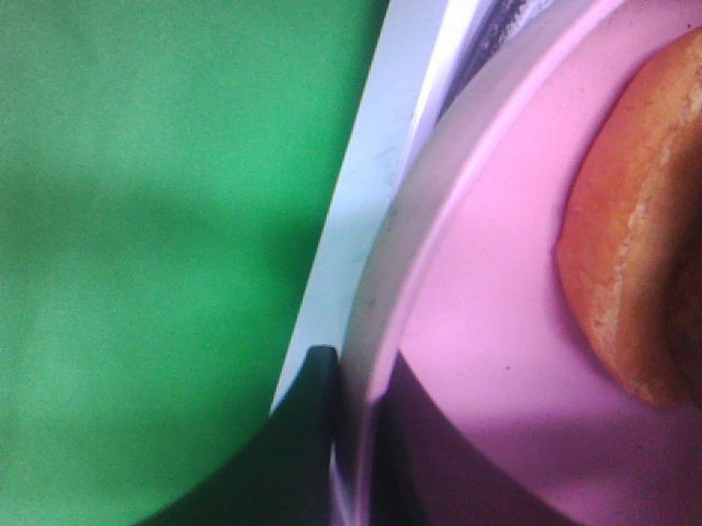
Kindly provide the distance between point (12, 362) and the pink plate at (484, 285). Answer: 12.0 centimetres
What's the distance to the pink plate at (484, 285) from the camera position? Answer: 13.2 centimetres
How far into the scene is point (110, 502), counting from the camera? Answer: 16.3 centimetres
